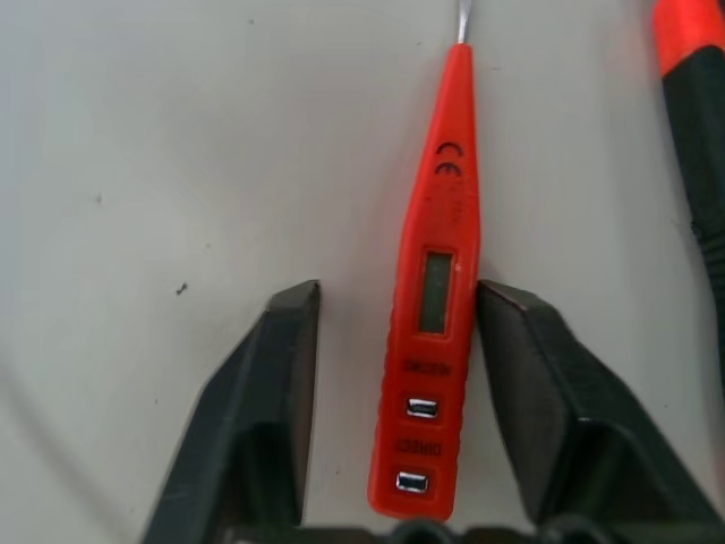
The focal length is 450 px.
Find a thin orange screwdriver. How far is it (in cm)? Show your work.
Location: (436, 285)
Endpoints: (399, 255), (478, 263)
Apparent size = sqrt((478 - 399)^2 + (263 - 255)^2) = 79 px
True size: about 1.6 cm
Distance = focal length * true size / apparent size = 450 * 1.6 / 79 = 9.1 cm
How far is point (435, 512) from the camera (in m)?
0.092
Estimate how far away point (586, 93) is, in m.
0.101
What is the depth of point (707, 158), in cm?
9.1
